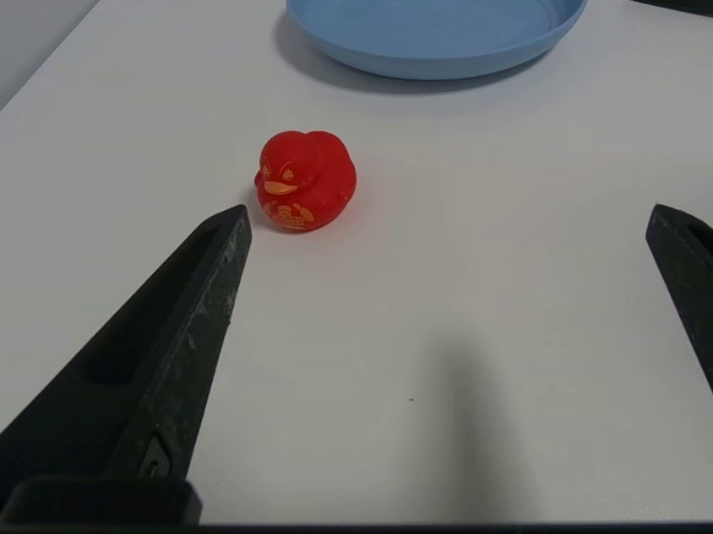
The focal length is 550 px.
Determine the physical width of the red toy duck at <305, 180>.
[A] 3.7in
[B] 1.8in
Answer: B
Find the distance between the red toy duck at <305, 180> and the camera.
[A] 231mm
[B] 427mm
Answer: A
